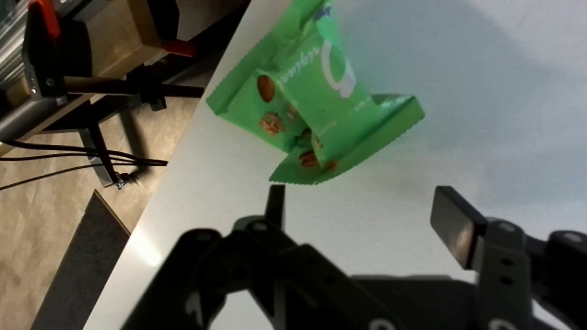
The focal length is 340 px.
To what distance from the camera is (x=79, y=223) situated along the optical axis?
1.93m

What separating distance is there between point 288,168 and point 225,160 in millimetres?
64

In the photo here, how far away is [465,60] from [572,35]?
40 mm

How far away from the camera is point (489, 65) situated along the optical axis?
157 mm

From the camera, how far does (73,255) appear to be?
6.572 feet

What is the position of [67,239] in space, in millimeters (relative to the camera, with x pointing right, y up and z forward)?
(-1364, -433, 2011)

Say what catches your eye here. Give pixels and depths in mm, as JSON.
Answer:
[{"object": "green packet", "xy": [321, 100], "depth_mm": 158}]

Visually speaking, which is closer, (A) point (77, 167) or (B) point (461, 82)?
(B) point (461, 82)

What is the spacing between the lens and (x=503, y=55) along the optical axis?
154 mm

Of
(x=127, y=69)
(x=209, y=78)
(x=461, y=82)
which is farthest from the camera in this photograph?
(x=209, y=78)

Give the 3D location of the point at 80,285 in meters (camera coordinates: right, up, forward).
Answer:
(-1.301, -0.716, 2.028)

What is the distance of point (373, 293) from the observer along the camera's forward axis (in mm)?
87

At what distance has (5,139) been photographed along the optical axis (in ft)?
1.53

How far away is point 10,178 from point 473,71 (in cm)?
275.7

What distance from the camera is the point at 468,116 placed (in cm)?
16.4

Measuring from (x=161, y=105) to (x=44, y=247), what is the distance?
7.463 feet

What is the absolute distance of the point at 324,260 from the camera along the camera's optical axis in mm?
94

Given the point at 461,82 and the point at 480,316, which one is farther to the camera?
the point at 461,82
